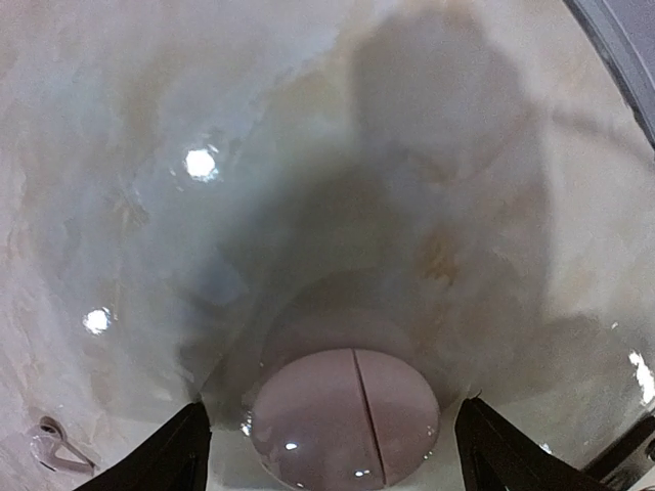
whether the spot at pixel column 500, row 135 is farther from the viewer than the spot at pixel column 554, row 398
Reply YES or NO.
NO
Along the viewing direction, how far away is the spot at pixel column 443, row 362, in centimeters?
~9.1 cm
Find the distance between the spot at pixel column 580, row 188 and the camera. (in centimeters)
~7.8 cm
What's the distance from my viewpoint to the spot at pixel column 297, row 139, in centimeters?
~7.2 cm
